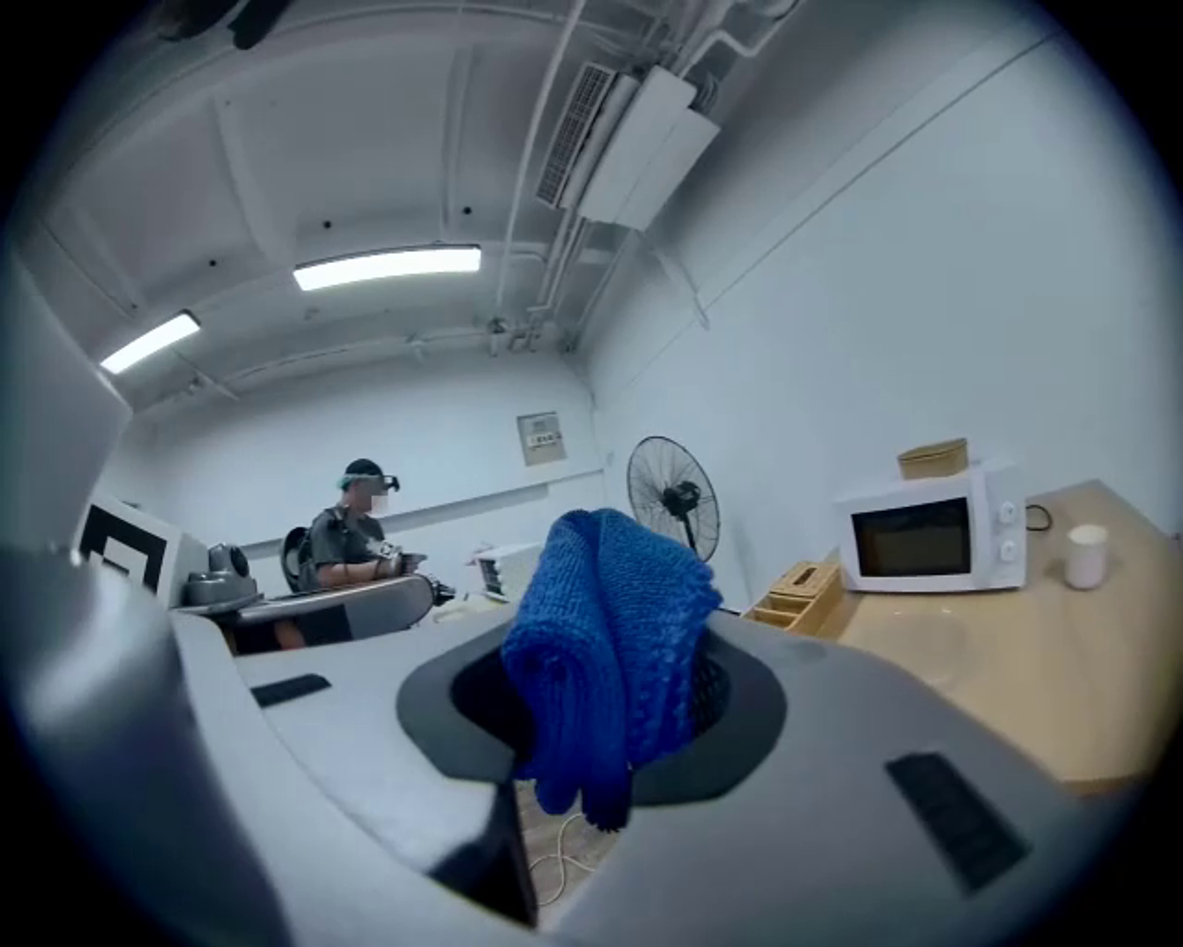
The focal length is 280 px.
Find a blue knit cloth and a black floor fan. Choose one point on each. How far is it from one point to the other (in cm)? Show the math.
Blue knit cloth: at (597, 651), depth ≈ 6.2 cm
Black floor fan: at (671, 494), depth ≈ 163.4 cm
Offset across the image ≈ 47.8 cm
Depth offset = 163.4 - 6.2 = 157.2 cm
Straight-line distance = √(offset across the image² + depth offset²) = √(47.8² + 157.2²) = 164.3 cm
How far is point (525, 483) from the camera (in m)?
2.998
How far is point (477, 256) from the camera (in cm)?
157.0
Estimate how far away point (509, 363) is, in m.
3.199
